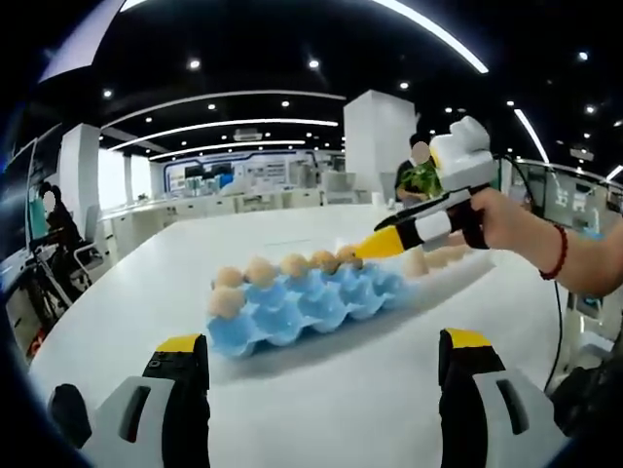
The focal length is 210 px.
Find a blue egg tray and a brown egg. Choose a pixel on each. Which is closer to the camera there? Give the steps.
Blue egg tray: at (316, 301), depth ≈ 22.6 cm
Brown egg: at (323, 260), depth ≈ 29.3 cm
Comparison: 22.6 < 29.3
Answer: blue egg tray
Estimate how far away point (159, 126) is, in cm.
348.1
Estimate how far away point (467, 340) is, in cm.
7.5
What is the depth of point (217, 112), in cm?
385.5
